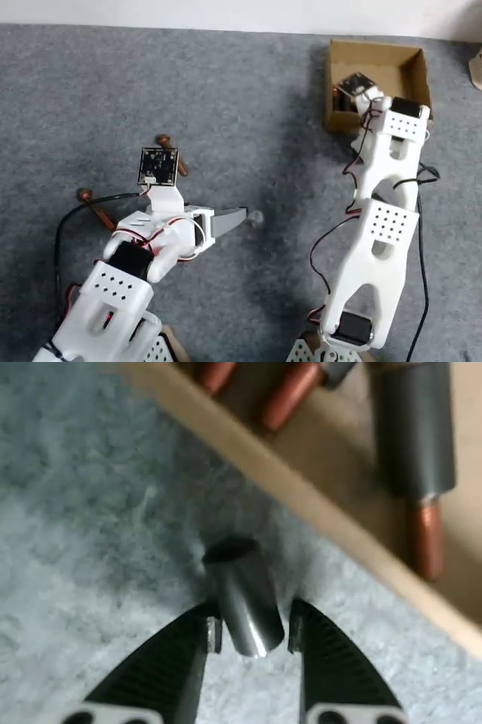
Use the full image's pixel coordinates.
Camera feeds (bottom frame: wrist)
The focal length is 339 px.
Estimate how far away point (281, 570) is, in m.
0.126
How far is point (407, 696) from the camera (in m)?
0.150
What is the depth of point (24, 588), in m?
0.117
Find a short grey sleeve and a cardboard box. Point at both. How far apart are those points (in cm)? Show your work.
Short grey sleeve: at (243, 604), depth ~ 11.1 cm
Cardboard box: at (301, 501), depth ~ 6.9 cm
Difference across the image ~ 3.1 cm
Depth difference = 11.1 - 6.9 = 4.2 cm
Distance = sqrt(difference across the image**2 + depth difference**2) = sqrt(3.1**2 + 4.2**2) = 5.2 cm
